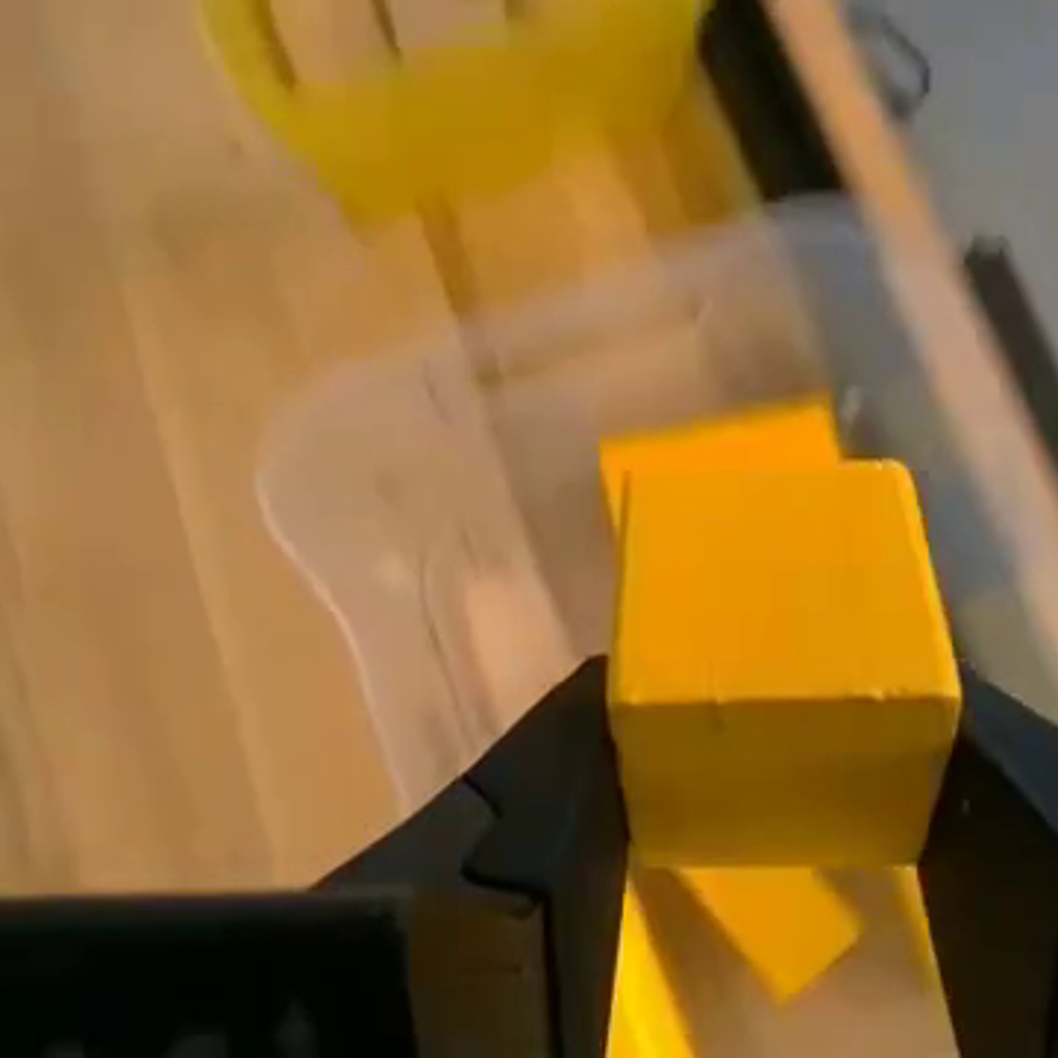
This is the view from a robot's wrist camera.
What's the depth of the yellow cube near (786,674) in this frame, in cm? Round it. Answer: 8 cm.
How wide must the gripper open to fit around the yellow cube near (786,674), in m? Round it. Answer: 0.03 m.
